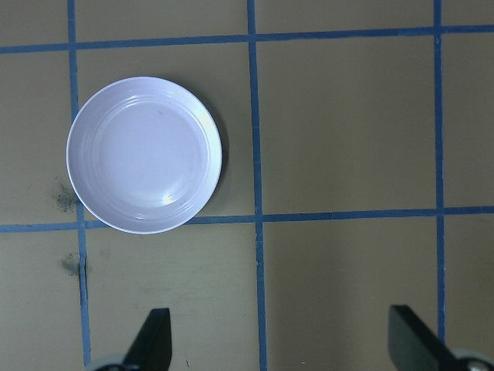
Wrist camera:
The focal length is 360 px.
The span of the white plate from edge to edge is 0.198 metres.
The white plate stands 0.021 metres high.
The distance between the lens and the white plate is 0.475 metres.
